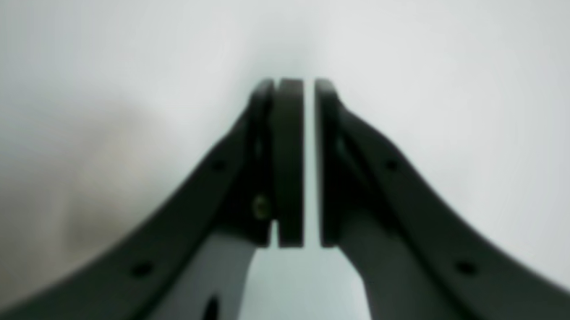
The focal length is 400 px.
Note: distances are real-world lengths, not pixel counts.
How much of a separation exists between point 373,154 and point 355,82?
0.156 meters

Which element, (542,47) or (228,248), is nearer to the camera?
(228,248)

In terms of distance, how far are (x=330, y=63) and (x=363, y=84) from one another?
0.90 inches

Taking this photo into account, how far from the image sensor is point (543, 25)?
264mm

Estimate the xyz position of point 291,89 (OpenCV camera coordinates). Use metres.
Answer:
(0.002, -0.018, 0.100)

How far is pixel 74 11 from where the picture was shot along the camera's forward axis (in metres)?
0.214

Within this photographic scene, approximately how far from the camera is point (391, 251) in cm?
7.2

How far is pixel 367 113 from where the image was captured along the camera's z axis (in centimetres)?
22.9

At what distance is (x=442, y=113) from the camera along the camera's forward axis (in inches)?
9.38

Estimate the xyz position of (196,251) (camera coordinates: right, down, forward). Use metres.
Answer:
(-0.014, 0.014, 0.065)

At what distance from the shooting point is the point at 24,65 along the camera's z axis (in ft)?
0.671

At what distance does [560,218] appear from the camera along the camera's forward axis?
0.237m

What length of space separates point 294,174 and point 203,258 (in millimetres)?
33

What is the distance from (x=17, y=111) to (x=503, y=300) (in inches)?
8.73

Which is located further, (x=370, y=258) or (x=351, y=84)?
(x=351, y=84)

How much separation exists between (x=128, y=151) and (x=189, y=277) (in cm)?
15.7

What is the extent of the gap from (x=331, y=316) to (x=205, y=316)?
14.5cm

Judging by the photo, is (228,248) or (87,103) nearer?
(228,248)

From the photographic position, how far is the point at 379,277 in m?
0.081

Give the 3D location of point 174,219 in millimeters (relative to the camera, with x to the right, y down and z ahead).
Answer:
(-19, 10, 71)

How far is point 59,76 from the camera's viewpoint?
206mm
